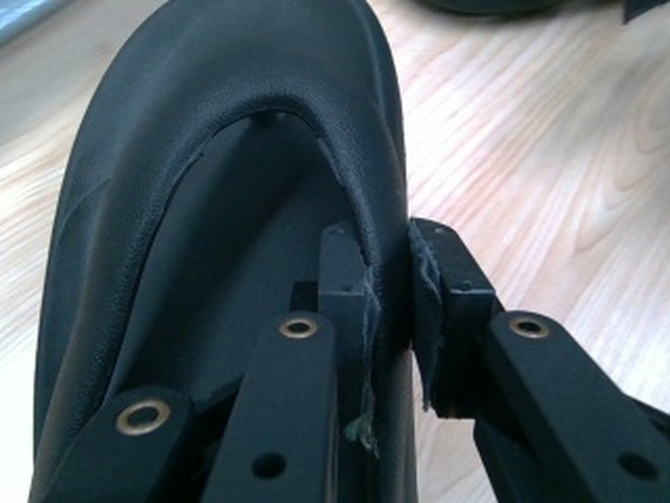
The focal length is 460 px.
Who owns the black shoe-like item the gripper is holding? The photo can't tell me who owns it.
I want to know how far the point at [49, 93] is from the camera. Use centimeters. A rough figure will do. 19 cm
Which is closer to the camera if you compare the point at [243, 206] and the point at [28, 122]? the point at [243, 206]
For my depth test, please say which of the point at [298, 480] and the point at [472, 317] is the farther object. the point at [472, 317]
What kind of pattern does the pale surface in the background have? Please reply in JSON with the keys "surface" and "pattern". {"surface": "pale background surface", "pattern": "wood grain"}
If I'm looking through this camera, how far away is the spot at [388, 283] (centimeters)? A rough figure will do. 9 cm
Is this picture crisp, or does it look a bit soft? It looks a bit soft and grainy, with fine detail not very crisp.
